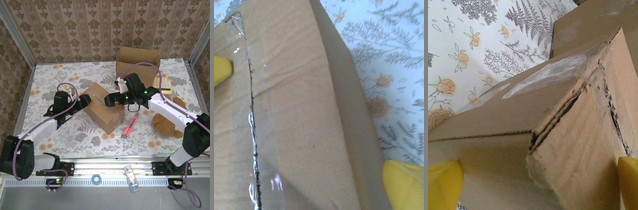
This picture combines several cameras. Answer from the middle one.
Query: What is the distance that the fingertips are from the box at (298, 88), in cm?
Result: approx. 5.1 cm
